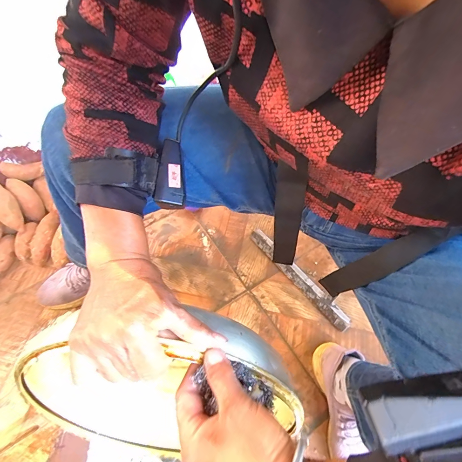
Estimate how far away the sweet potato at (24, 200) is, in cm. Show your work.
Endpoints: (10, 178), (38, 221)
True span ≈ 13.5 cm
Apparent span = √((38 − 10)² + (221 − 178)²) = 51 px
Focal length ≈ 300 px
Distance from the camera = focal length × true span / apparent span = 300 × 13.5 / 51 = 79.4 cm
